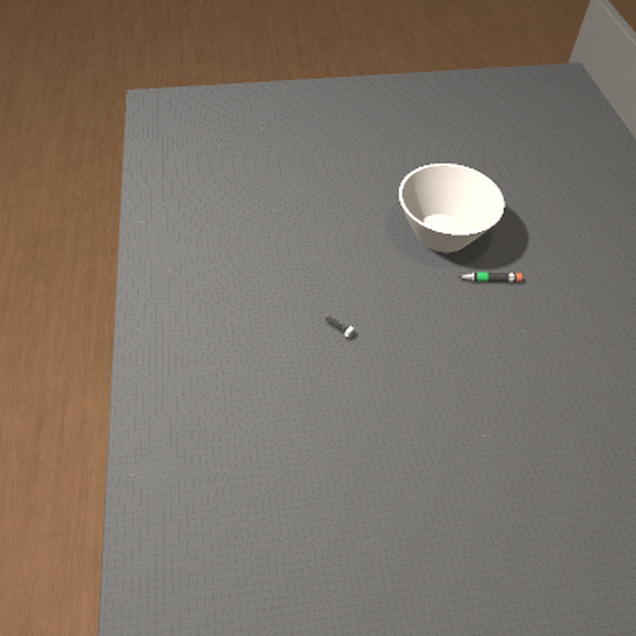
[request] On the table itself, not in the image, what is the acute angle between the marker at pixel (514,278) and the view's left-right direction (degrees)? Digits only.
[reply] 1
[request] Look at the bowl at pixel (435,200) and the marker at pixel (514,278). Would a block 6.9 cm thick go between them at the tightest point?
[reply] no
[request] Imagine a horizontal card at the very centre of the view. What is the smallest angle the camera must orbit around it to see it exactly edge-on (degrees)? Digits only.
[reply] 52
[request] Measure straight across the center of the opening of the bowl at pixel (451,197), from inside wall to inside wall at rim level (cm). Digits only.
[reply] 14.8
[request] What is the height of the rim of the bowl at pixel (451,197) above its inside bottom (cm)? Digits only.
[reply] 7.3
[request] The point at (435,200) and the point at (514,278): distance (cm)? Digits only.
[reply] 18.3
